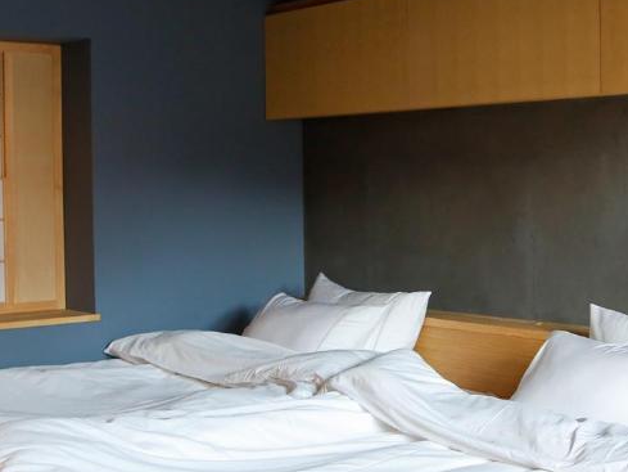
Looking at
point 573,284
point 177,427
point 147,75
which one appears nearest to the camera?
point 177,427

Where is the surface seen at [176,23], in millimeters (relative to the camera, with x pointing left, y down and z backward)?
(632, -976, -5305)

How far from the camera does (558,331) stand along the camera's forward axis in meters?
4.17

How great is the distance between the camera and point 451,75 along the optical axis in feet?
14.9

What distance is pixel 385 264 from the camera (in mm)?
5277

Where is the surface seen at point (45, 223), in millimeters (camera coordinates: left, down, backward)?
(1229, -60, -5316)

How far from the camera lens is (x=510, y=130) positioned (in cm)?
467

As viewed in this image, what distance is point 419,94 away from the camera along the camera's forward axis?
15.4ft

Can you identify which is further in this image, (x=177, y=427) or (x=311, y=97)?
(x=311, y=97)

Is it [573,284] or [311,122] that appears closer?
[573,284]

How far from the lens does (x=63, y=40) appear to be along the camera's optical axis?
511 cm

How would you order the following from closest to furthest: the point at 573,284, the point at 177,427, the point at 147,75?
the point at 177,427
the point at 573,284
the point at 147,75

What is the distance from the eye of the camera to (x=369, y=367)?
387 cm

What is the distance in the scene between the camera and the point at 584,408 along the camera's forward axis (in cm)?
356

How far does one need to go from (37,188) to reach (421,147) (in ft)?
5.77

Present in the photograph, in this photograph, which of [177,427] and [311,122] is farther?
[311,122]

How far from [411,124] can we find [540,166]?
2.52ft

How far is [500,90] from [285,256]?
174cm

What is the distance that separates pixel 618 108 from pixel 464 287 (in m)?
1.06

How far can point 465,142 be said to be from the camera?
4871 millimetres

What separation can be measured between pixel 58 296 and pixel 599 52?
2.73 meters

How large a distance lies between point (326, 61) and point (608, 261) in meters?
1.61

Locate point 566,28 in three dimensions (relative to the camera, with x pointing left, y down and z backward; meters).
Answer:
(-0.91, -0.74, -4.09)
